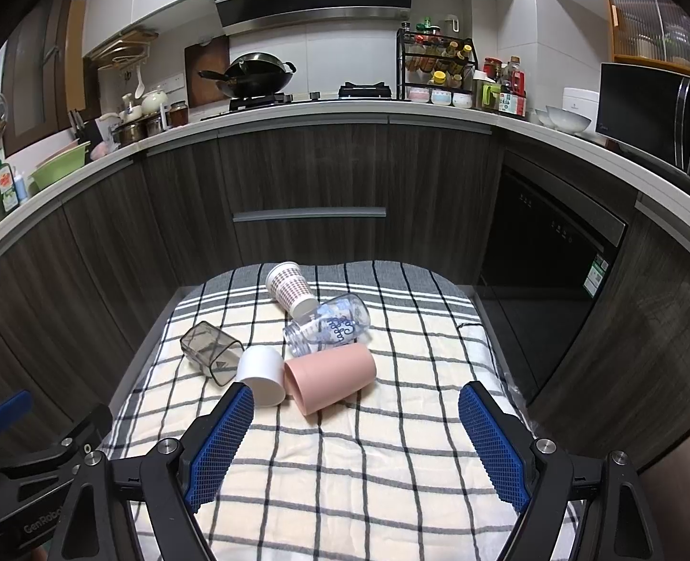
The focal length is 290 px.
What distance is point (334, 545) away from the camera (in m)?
0.21

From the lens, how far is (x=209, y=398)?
1.227ft

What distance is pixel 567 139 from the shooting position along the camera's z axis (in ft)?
1.51

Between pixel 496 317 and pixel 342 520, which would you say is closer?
pixel 342 520

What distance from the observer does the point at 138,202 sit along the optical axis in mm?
958

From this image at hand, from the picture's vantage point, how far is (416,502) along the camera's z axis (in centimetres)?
25.0

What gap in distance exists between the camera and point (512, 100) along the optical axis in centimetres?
77.2

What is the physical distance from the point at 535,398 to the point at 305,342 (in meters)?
0.68

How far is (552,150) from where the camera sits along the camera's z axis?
555 millimetres

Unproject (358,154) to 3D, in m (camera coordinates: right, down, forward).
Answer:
(0.043, -0.429, 0.936)

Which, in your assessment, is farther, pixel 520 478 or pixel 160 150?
pixel 160 150

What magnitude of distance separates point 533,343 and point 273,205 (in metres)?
0.98

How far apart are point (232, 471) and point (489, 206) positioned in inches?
43.63

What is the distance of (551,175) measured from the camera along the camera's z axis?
58.0cm

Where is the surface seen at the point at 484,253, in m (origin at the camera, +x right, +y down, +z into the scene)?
(0.560, -0.119, 1.091)

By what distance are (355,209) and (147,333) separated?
3.274 feet

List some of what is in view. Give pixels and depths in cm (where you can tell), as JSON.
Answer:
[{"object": "microwave", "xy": [661, 120]}, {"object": "spice rack", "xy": [435, 66], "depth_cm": 105.2}, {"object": "pale worktop", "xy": [447, 113], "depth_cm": 80.4}]

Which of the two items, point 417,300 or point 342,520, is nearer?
point 342,520
